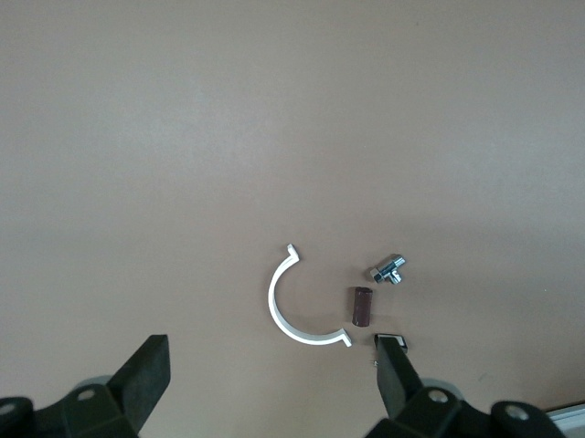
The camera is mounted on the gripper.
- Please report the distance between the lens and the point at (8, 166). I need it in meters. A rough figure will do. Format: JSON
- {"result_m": 0.61}
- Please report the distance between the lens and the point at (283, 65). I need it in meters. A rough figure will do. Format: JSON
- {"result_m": 0.56}
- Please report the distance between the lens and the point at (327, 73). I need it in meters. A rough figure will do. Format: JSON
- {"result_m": 0.56}
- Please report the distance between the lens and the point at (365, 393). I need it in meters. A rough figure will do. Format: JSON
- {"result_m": 0.63}
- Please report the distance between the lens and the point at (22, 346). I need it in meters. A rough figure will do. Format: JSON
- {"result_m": 0.66}
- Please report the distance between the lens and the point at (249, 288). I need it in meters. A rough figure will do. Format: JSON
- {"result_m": 0.62}
